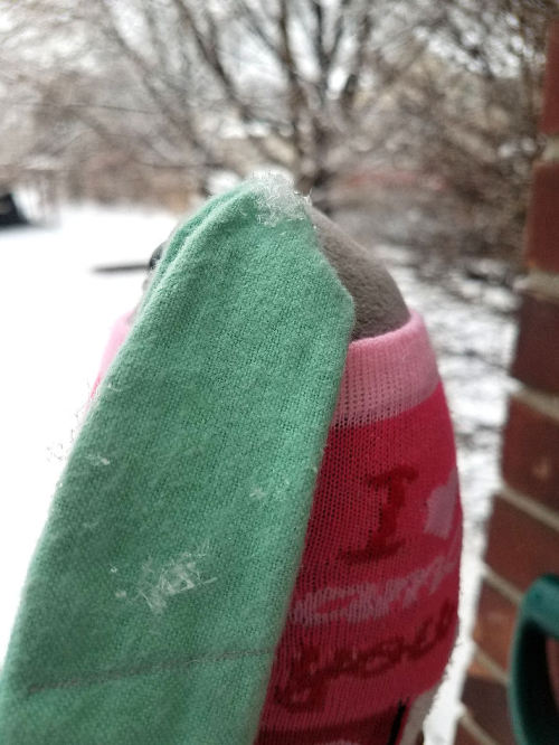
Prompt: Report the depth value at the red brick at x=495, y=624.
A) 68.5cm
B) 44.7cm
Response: A) 68.5cm

